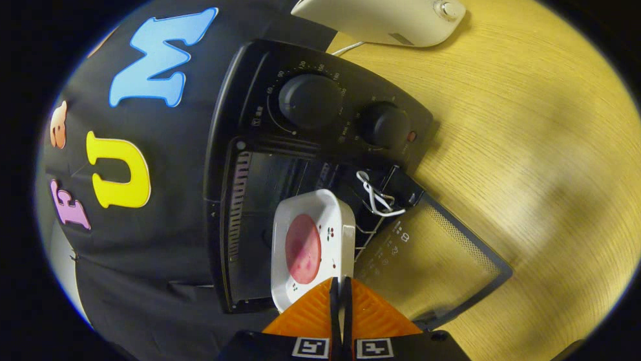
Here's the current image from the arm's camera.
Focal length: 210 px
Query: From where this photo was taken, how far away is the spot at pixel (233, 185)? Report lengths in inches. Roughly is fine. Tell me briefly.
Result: About 5 inches from the camera.
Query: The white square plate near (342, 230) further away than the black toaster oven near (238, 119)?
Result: Yes
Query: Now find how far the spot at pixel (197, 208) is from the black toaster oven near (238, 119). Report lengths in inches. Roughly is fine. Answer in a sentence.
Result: It's about 24 inches.
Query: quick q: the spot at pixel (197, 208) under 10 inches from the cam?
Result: No
